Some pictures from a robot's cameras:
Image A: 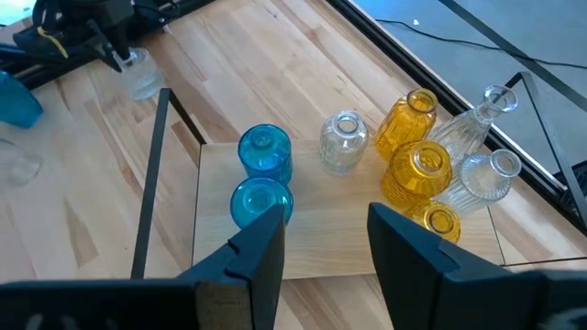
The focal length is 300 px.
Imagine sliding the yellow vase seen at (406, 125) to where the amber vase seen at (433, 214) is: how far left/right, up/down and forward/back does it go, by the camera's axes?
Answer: 0.009 m right / 0.101 m down / 0.053 m back.
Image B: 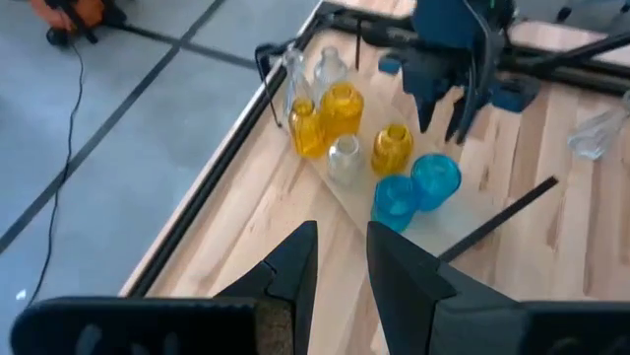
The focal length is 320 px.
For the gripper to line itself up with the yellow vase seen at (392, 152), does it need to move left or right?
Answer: Right.
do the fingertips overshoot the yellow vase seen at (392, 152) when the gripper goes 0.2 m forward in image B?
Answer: Nope.
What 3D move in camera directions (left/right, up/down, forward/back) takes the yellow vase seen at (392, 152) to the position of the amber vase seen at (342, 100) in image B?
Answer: 0.076 m left / 0.084 m up / 0.014 m forward.
